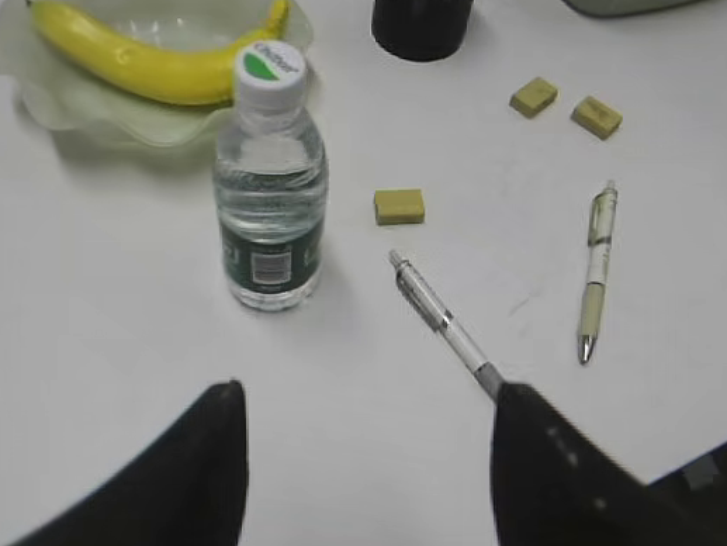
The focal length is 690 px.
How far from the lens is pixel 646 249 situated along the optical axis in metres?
0.474

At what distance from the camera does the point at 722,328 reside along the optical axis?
1.453 feet

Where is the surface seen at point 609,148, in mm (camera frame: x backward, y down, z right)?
(-526, -95, 187)

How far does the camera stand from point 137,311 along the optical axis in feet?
1.364

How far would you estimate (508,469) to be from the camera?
0.356ft

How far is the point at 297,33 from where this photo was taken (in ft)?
1.653

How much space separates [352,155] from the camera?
50.2 cm

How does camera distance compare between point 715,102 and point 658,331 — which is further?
point 715,102

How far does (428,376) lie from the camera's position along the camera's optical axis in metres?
0.408

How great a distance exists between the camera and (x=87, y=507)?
80mm

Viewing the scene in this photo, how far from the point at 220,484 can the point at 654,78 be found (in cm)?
57.8

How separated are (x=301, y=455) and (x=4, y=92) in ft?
1.170

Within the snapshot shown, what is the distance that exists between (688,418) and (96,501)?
395 mm

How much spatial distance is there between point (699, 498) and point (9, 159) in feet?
3.588

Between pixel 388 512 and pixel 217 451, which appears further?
pixel 388 512

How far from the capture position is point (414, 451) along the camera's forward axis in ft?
1.255

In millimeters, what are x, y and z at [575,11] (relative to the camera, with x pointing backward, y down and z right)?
(-624, -236, 192)

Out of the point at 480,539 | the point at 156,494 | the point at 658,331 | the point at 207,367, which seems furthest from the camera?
the point at 658,331

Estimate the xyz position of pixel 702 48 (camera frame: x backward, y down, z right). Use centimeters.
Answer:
(-60.5, -19.6, 29.5)

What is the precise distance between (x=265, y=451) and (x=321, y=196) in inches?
5.53

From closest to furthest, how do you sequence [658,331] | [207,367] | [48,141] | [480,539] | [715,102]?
[480,539], [207,367], [658,331], [48,141], [715,102]

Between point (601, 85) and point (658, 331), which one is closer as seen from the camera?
point (658, 331)

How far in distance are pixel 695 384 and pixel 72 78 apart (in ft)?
1.534
